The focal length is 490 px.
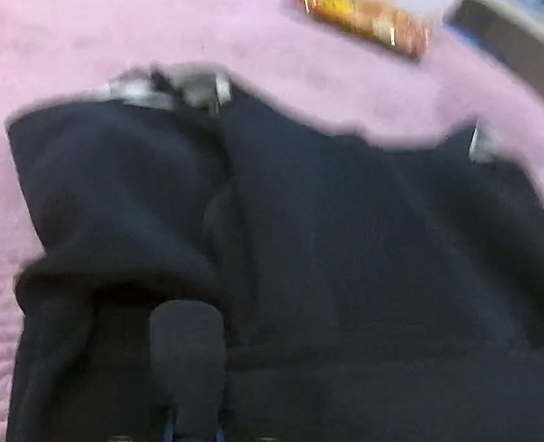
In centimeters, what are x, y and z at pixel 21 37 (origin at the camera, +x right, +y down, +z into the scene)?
(-27.3, -22.1, 47.8)

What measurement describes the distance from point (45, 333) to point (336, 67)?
1.817 feet

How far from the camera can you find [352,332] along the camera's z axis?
8.13 inches

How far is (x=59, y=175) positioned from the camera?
0.698 ft

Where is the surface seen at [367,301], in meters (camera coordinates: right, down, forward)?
(0.045, 0.036, 0.221)

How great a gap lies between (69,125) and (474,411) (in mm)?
250

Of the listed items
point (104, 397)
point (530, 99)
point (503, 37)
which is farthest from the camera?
point (503, 37)

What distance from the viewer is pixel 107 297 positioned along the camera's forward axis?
186mm

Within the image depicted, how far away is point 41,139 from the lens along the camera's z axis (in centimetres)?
24.4

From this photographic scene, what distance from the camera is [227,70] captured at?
1.701 ft

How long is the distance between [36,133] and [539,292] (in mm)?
314

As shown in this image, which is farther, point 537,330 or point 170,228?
point 537,330

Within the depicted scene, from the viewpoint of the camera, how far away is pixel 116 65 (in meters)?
0.465

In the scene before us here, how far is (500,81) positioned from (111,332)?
1.018 m

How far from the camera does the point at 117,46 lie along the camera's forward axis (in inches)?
19.90

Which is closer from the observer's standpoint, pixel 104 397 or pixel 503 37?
pixel 104 397

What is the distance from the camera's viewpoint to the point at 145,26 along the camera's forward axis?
1.887 feet

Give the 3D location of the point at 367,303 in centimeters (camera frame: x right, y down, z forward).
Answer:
(4.5, 3.7, 22.0)

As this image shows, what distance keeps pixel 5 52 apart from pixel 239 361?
0.440 metres

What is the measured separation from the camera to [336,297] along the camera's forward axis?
0.214 m

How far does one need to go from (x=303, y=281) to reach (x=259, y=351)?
0.039m

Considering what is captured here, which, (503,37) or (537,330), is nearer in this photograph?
(537,330)

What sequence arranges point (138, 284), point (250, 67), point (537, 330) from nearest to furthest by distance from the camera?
point (138, 284)
point (537, 330)
point (250, 67)
